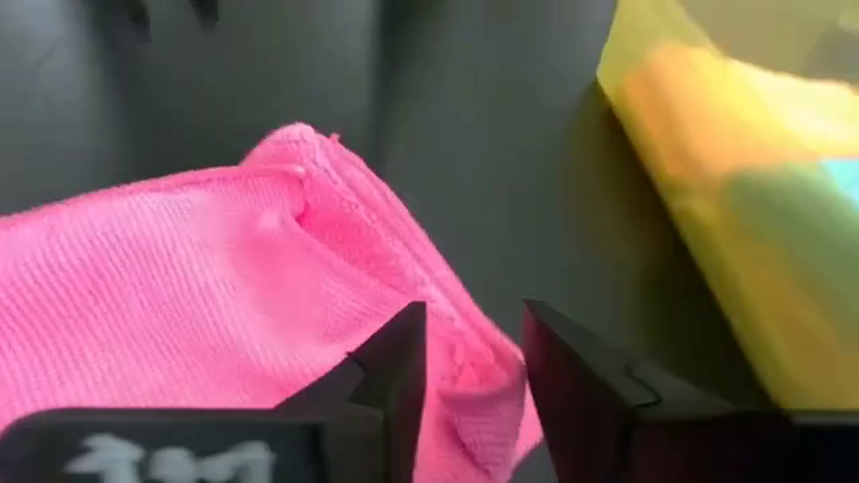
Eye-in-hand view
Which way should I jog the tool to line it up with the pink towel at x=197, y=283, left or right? Left
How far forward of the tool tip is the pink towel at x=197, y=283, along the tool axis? ~0.7 in
